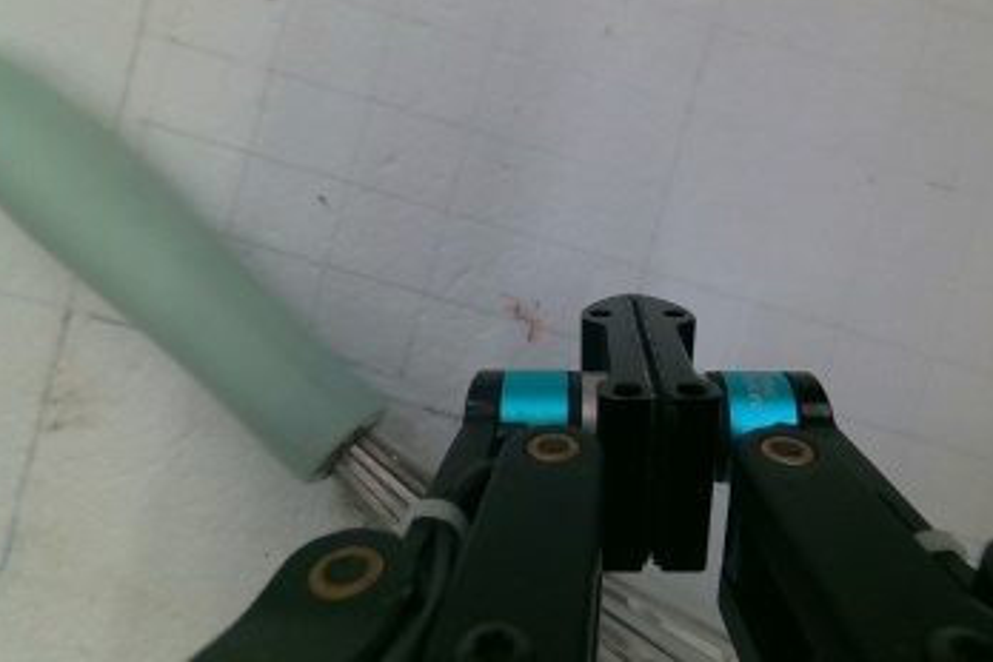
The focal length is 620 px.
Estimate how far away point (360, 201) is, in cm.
14.2
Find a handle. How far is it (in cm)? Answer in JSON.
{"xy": [149, 283], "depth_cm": 12.7}
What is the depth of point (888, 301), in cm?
14.5
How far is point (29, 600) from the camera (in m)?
0.14
